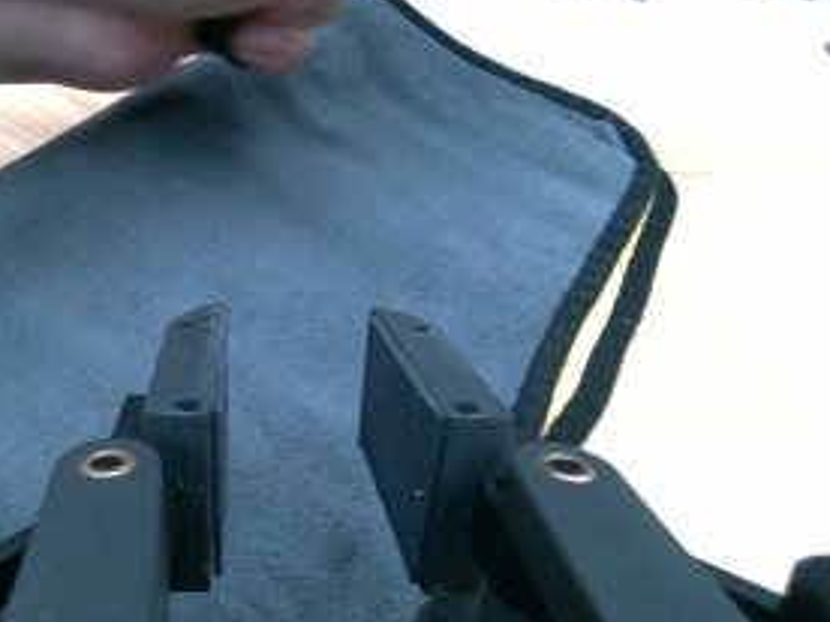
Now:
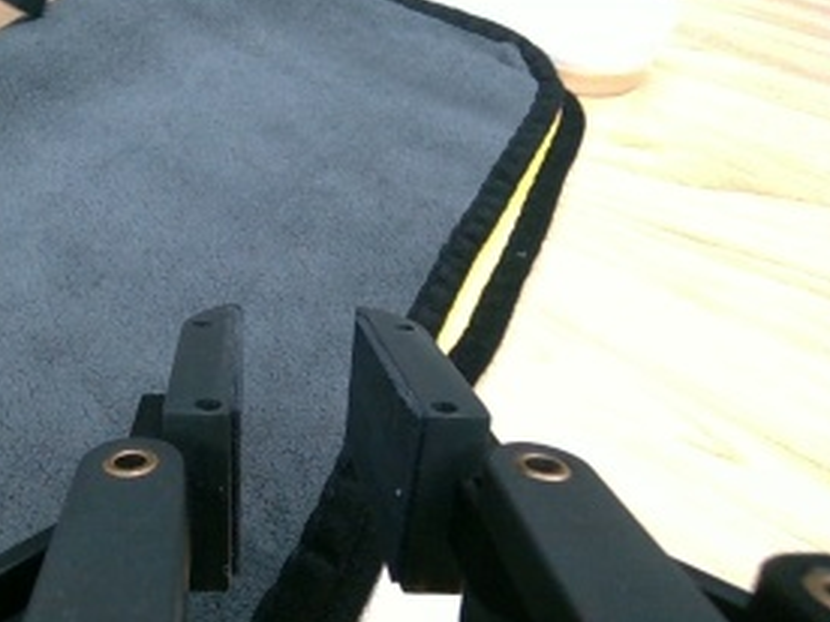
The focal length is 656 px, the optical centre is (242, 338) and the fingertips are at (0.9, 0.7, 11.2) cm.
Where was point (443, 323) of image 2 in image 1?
[558, 378]
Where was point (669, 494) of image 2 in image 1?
[773, 551]
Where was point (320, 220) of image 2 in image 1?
[442, 277]
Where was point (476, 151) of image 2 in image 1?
[581, 222]
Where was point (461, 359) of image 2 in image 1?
[573, 413]
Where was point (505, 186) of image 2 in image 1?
[609, 255]
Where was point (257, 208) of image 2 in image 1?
[385, 262]
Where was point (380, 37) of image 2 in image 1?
[485, 108]
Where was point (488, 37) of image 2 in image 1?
[587, 115]
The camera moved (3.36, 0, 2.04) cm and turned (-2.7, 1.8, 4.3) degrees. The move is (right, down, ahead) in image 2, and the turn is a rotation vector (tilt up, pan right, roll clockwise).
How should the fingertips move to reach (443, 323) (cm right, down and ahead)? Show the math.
Match in image 1: (558, 378)
Lens distortion: small
Without the rotation = (558, 378) rotated by (2.7, -1.8, -4.3) degrees = (534, 324)
Parallax in x = 534 - 443 = 91 px
Pixels from centre = 534 - 242 = 292 px
Depth = (focal length · move right - pixels from centre · move ahead) / parallax = (656 · 3.36 - 292 · 2.04) / 91 = (2204.16 - 595.68) / 91 = 1608.48 / 91 = 17.7 cm
Right of the camera = (x - centre x) · depth / focal length = (443 - 242) · 17.7 / 656 = 5.4 cm
Down from the camera = (y - centre y) · depth / focal length = (323 - 338) · 17.7 / 656 = -0.4 cm
From the fingertips = (right, down, depth) - fingertips = (5.4, -0.4, 17.7) - (0.9, 0.7, 11.2) = (4.5, -1.1, 6.5) cm
Between the fingers? no
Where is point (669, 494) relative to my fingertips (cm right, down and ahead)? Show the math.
Match in image 1: (773, 551)
Lens distortion: small
Without the rotation = (773, 551) rotated by (2.7, -1.8, -4.3) degrees = (746, 475)
Parallax in x = 746 - 669 = 77 px
Pixels from centre = 746 - 242 = 504 px
Depth = (focal length · move right - pixels from centre · move ahead) / parallax = (656 · 3.36 - 504 · 2.04) / 77 = (2204.16 - 1028.16) / 77 = 1176 / 77 = 15.3 cm
Right of the camera = (x - centre x) · depth / focal length = (669 - 242) · 15.3 / 656 = 10.0 cm
Down from the camera = (y - centre y) · depth / focal length = (494 - 338) · 15.3 / 656 = 3.6 cm
From the fingertips = (right, down, depth) - fingertips = (10.0, 3.6, 15.3) - (0.9, 0.7, 11.2) = (9.1, 2.9, 4.1) cm
Between the fingers? no
